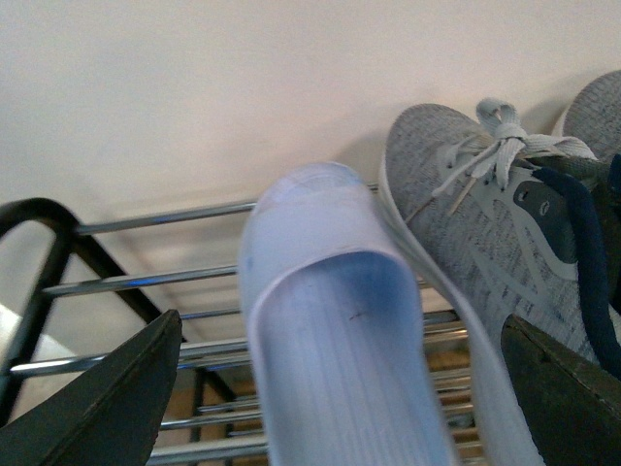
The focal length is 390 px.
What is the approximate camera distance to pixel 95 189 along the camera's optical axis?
0.339m

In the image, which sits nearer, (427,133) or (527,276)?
(527,276)

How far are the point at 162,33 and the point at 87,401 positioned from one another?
0.827 feet

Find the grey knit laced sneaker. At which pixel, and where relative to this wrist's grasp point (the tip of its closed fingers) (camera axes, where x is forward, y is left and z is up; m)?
(485, 223), offset (0.084, -0.076, 0.029)

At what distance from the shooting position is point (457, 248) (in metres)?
0.206

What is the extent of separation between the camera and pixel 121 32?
248mm

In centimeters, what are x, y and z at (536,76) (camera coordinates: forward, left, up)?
(28.8, -17.0, 12.2)

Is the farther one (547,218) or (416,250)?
(416,250)

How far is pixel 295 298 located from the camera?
23.3 cm

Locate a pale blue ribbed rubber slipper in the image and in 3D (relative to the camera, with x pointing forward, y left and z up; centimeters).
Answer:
[330,331], at (22.0, -1.1, -5.3)

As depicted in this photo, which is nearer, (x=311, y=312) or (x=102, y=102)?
(x=311, y=312)

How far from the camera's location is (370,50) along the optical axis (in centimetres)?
26.7

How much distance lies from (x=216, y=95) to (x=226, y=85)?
0.011 metres

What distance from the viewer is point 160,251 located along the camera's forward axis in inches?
15.91

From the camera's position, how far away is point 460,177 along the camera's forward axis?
203 millimetres

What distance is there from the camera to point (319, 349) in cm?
21.3

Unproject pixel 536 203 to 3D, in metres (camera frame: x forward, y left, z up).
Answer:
(0.158, -0.093, 0.014)

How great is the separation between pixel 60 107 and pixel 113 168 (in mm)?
59

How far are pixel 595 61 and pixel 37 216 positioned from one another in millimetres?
434
